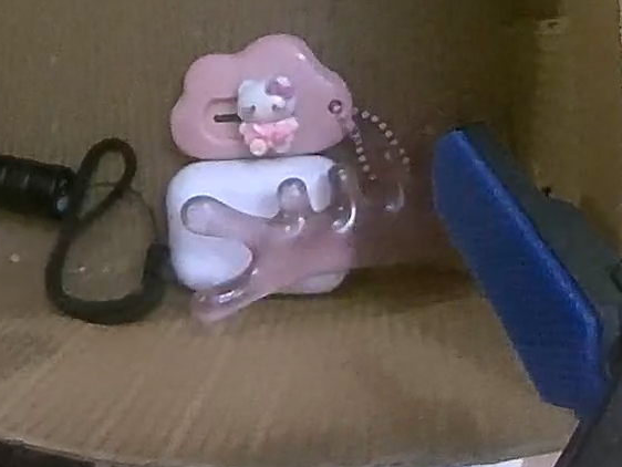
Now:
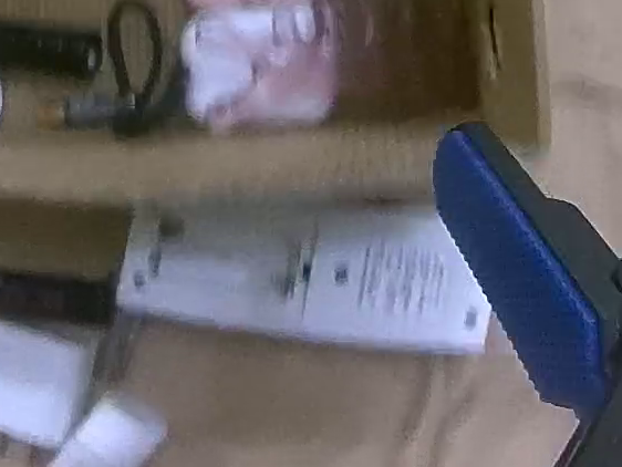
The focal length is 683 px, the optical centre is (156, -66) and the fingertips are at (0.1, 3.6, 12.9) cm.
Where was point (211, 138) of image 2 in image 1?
[204, 331]
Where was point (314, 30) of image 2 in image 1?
[329, 195]
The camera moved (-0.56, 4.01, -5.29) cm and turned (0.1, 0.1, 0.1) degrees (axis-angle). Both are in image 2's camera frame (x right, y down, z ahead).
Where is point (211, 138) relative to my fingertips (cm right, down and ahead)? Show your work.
Same point in image 1: (204, 331)
Lens distortion: too large to triangulate
Estimated depth ≈ 22.1 cm
Right of the camera ≈ 1.8 cm
Down from the camera ≈ 6.8 cm
From the fingertips = (right, down, depth) − fingertips = (1.8, 6.8, 22.1) − (0.1, 3.6, 12.9) = (1.7, 3.2, 9.2) cm
Between the fingers? no
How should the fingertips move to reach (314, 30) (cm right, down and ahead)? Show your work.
Same point in image 1: (329, 195)
Lens distortion: too large to triangulate
Estimated depth ≈ 23.1 cm
Right of the camera ≈ 5.5 cm
Down from the camera ≈ 3.3 cm
From the fingertips = (right, down, depth) − fingertips = (5.5, 3.3, 23.1) − (0.1, 3.6, 12.9) = (5.4, -0.3, 10.2) cm
Between the fingers? no
